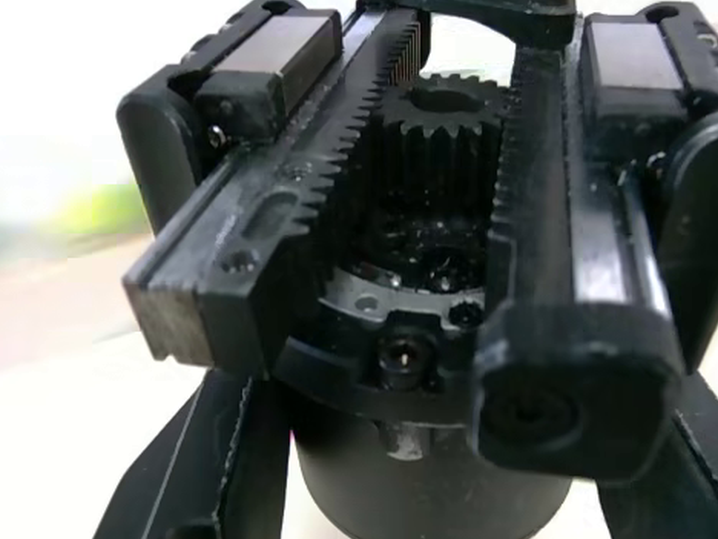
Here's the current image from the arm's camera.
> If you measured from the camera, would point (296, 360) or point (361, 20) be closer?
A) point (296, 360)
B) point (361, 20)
A
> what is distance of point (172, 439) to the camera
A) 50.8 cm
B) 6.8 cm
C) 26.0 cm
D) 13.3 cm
B
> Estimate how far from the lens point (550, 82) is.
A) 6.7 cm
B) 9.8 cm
A
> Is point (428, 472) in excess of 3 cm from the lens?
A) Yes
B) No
A
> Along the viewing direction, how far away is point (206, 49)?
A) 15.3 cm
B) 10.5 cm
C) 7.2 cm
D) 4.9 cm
C
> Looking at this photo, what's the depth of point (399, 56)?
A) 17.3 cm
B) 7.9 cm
B
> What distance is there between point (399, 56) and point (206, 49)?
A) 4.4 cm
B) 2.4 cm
B
